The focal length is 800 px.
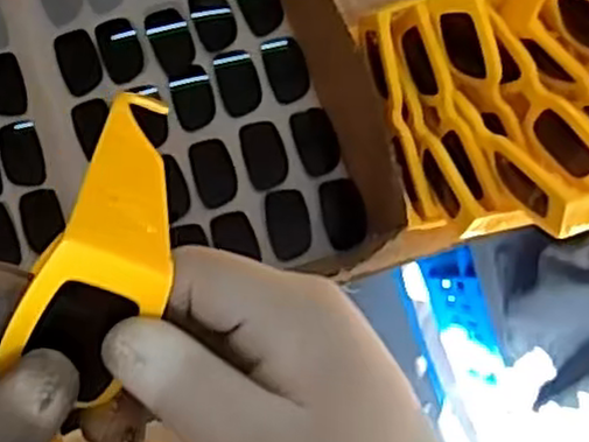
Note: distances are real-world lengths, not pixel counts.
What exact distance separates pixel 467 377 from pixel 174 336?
0.830 meters

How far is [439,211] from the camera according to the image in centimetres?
60.1

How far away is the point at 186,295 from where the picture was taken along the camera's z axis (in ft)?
0.825

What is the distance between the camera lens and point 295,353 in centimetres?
24.7

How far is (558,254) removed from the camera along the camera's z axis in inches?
27.19

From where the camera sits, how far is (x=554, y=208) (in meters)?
0.536

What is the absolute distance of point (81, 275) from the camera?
233mm

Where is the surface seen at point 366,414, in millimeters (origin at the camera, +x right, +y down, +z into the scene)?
(18, 54, 246)

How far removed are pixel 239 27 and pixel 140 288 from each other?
1.343 ft

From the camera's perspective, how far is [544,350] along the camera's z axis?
0.813m

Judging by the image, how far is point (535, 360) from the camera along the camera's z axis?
829mm

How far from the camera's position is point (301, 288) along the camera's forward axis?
0.257m

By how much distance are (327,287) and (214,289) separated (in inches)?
1.39

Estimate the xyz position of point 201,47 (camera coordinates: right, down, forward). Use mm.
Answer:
(-72, -133, 606)

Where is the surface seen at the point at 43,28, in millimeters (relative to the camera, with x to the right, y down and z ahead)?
(-191, -148, 581)

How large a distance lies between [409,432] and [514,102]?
38.4 centimetres
